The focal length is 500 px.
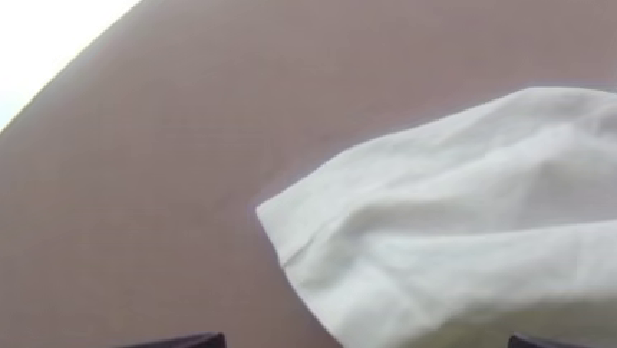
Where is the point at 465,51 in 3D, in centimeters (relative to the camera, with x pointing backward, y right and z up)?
(-25.7, 8.4, 6.9)

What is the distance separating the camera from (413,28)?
0.864 feet

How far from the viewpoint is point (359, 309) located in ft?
0.58

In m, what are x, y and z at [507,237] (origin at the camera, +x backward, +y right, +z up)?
(-0.169, 0.072, -0.023)

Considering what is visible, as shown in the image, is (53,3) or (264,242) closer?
(264,242)

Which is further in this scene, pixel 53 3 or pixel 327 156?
pixel 53 3

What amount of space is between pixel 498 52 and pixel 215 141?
0.16 meters

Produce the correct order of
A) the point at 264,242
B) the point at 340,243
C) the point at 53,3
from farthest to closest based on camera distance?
the point at 53,3
the point at 264,242
the point at 340,243

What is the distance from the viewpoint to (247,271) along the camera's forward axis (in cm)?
24.0

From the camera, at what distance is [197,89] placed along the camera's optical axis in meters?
0.27

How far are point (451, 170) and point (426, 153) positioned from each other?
1.9cm

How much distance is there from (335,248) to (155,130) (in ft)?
0.43

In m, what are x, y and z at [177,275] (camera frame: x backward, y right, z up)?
(-0.243, -0.068, -0.050)

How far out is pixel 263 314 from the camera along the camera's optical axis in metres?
0.23

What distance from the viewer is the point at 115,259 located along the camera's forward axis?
0.25 meters

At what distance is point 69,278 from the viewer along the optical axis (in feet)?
0.82

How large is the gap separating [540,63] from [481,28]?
0.04 meters

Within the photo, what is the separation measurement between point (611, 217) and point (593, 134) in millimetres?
43

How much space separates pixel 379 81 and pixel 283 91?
5.1cm

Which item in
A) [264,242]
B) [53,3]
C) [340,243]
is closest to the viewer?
[340,243]

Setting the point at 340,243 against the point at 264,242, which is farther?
the point at 264,242

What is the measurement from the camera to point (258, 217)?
227 millimetres

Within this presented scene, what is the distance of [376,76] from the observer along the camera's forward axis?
25.8 cm
